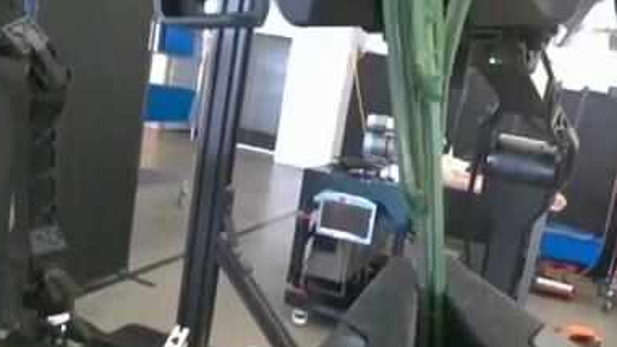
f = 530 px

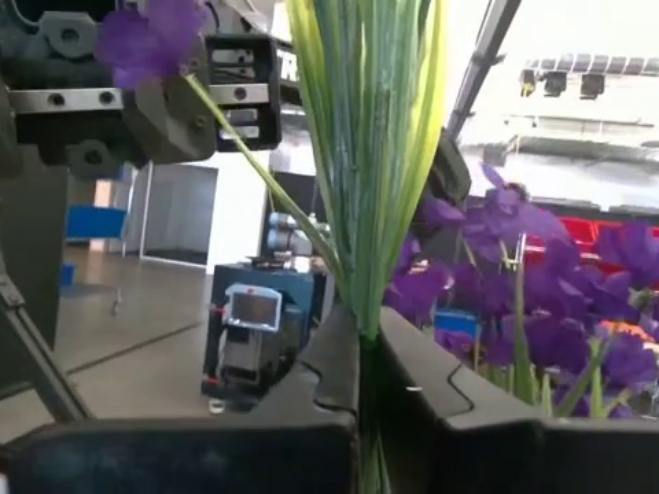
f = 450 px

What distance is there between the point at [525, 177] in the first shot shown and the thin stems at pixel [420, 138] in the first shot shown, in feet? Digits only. 1.4
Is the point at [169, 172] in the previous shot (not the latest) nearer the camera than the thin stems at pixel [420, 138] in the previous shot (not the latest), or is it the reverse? thin stems at pixel [420, 138] in the previous shot (not the latest)
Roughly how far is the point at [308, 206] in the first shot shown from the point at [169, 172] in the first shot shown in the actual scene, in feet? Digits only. 9.4
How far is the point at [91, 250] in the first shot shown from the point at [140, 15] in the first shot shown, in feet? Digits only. 4.1
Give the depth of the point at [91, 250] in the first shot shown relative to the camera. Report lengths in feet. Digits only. 9.6
